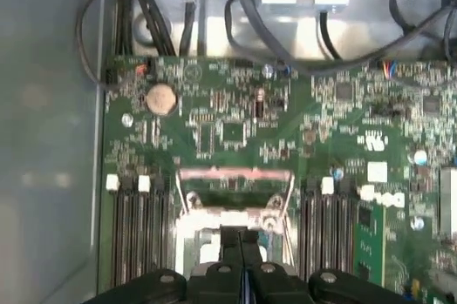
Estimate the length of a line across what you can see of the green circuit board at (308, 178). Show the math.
Actual span ≈ 22.5 cm
Endpoints: (103, 174), (440, 181)
Span in pixels = √((440 − 103)² + (181 − 174)²) = 337 px
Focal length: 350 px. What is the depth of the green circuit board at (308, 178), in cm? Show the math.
Distance from the camera = focal length × actual span / span in pixels = 350 × 22.5 / 337 = 23.4 cm
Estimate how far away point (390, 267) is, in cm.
22.6
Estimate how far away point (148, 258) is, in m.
0.23
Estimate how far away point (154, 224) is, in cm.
23.1
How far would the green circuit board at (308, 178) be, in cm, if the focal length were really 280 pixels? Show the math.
Distance from the camera = focal length × actual span / span in pixels = 280 × 22.5 / 337 = 18.7 cm
